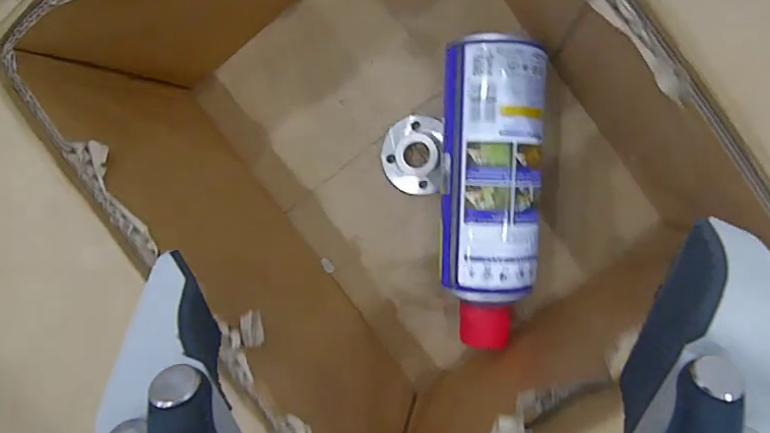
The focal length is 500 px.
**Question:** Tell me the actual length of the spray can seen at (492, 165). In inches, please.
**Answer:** 8

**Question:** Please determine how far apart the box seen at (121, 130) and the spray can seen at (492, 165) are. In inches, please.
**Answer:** 8

